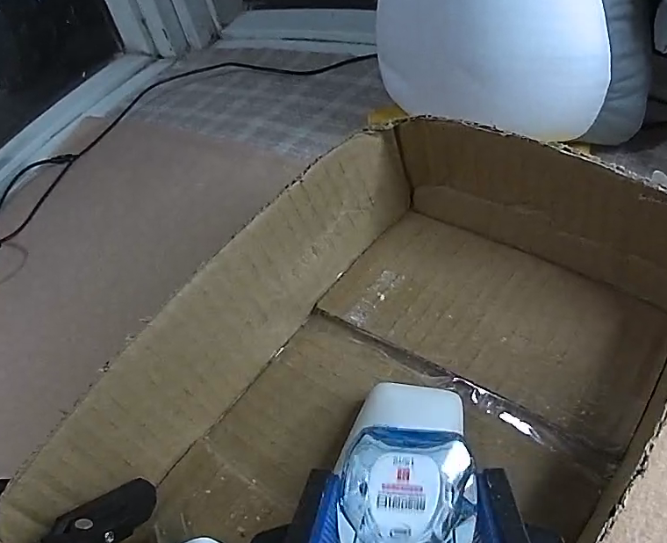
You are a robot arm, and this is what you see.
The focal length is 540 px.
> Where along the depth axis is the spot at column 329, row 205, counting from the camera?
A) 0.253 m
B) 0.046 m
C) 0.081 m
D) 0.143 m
A)
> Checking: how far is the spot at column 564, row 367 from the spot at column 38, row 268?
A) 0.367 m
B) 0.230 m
A)
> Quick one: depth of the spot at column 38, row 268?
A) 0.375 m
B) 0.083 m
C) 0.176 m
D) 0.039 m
A)
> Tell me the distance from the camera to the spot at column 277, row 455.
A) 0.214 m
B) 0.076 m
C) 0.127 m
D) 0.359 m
A)
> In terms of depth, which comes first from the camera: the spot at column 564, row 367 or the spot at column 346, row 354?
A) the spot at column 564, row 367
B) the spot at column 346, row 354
A)
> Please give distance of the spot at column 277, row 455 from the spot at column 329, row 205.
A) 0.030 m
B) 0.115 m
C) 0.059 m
B)
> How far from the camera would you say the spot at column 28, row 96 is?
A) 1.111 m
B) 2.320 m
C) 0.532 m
C)
